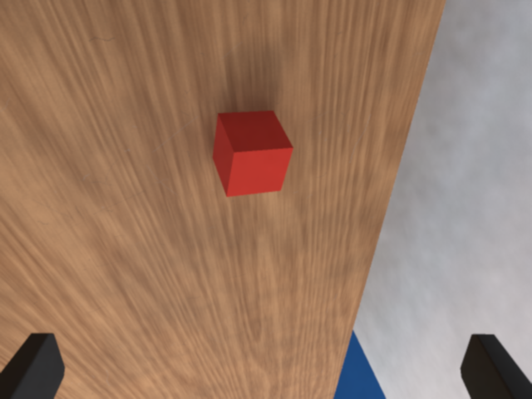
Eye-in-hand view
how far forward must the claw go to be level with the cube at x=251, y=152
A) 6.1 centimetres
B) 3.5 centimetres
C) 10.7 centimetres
C
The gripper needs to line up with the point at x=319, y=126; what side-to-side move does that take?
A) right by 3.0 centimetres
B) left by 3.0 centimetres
A
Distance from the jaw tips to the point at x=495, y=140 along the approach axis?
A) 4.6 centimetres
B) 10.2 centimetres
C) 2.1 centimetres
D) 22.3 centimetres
D
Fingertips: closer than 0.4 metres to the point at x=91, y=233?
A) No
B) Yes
B
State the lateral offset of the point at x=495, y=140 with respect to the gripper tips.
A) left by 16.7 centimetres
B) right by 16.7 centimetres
B
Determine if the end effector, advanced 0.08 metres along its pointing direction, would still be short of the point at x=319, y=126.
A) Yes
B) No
A
